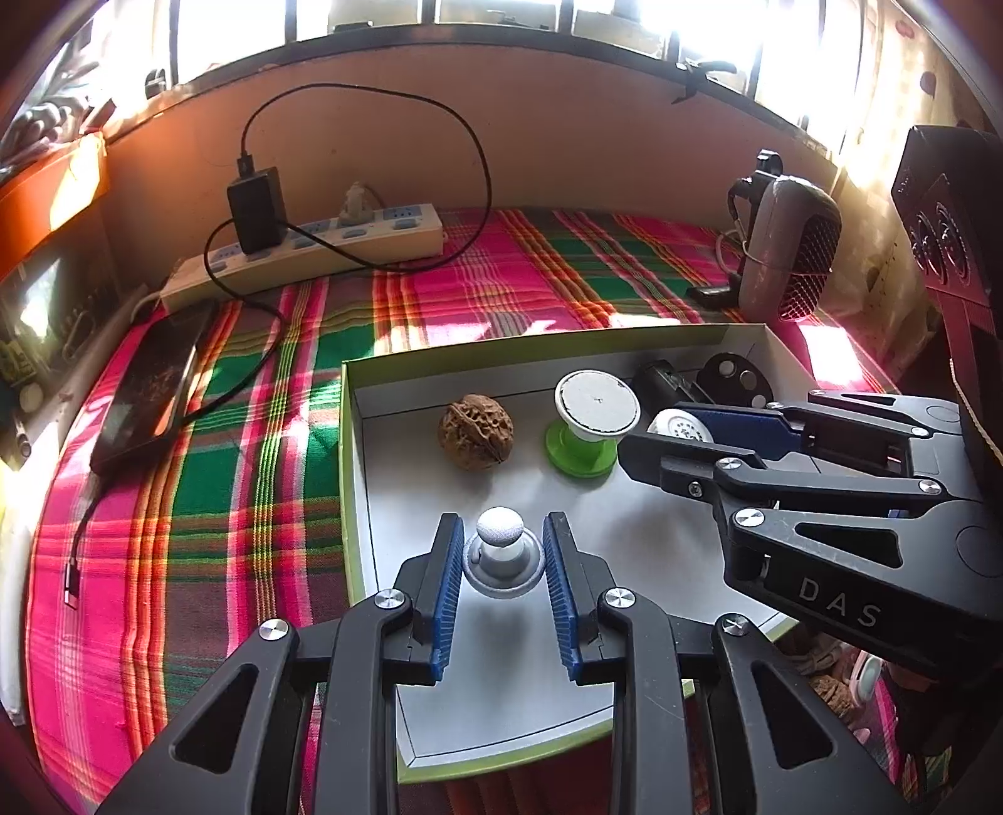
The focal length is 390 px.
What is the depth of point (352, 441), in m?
0.14
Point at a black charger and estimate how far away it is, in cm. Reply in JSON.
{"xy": [257, 212], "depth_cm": 22.5}
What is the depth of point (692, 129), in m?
0.32
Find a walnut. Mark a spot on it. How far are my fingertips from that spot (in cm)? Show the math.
Where the fingertips would meet: at (500, 526), depth ≈ 13.1 cm
Walnut: at (477, 431), depth ≈ 14.2 cm
Forward = object depth - fingertip depth = 14.2 - 13.1 = 1.1 cm
Right of the fingertips ≈ -0.9 cm
Down from the fingertips ≈ -3.3 cm
Total distance = sqrt(forward^2 + right^2 + down^2) = sqrt(1.1^2 + (-0.9)^2 + (-3.3)^2) = 3.6 cm
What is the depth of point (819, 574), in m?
0.05
